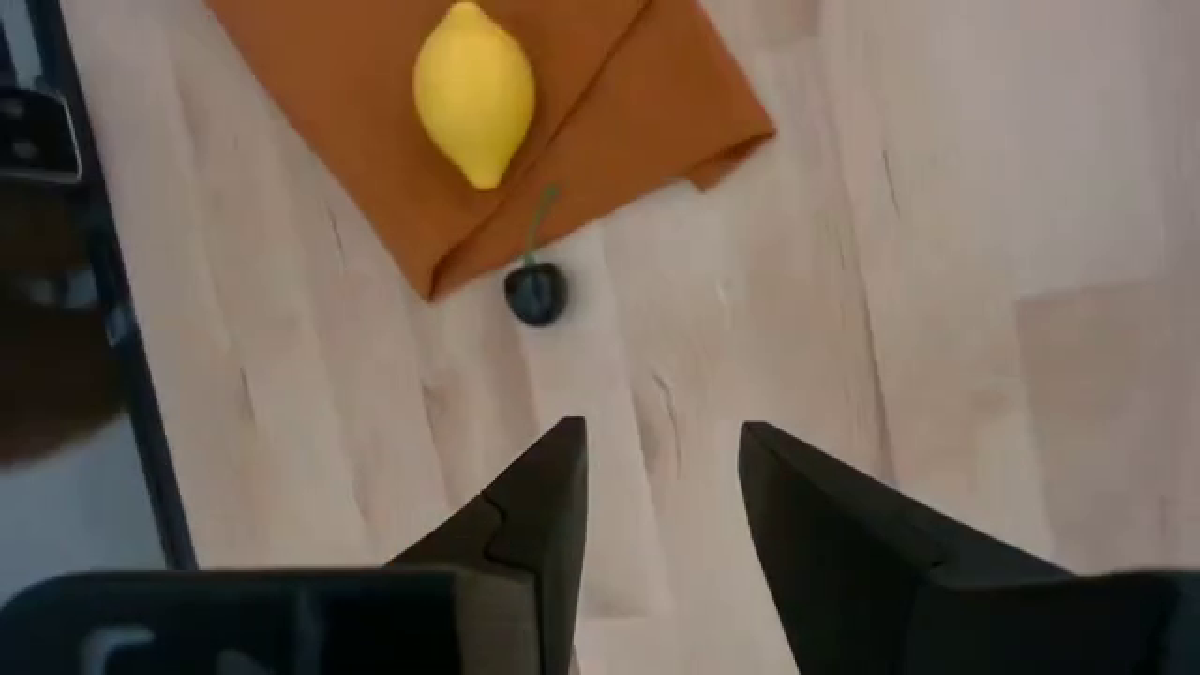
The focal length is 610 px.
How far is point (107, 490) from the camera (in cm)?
32.2
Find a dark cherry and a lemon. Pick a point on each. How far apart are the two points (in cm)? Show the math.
Dark cherry: pixel (535, 282), depth ~ 23.6 cm
Lemon: pixel (473, 72), depth ~ 21.2 cm
Difference across the image ~ 7.4 cm
Depth difference = 23.6 - 21.2 = 2.4 cm
Total distance = sqrt(difference across the image**2 + depth difference**2) = sqrt(7.4**2 + 2.4**2) = 7.8 cm
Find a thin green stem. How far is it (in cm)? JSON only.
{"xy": [552, 188], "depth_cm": 24.2}
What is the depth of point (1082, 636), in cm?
4.2
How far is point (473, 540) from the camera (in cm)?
6.3
